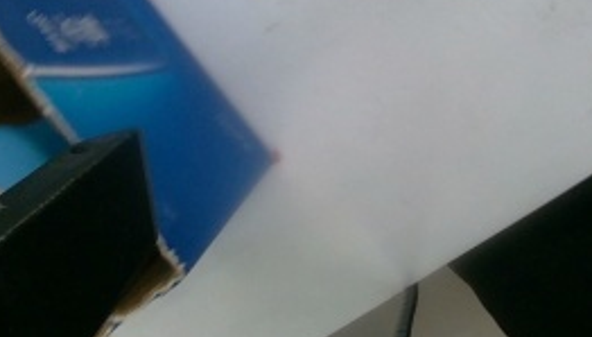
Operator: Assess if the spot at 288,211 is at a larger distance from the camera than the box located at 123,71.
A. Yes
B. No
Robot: A
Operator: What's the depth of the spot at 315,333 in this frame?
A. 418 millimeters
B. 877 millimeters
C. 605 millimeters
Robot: A
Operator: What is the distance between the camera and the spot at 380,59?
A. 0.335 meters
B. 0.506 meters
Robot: A
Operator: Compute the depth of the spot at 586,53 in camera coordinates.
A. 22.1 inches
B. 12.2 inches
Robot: B
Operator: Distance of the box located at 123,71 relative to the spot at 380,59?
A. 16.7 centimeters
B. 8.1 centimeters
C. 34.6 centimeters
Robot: A
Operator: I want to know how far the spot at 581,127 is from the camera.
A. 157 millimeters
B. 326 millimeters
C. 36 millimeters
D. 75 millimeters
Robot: B
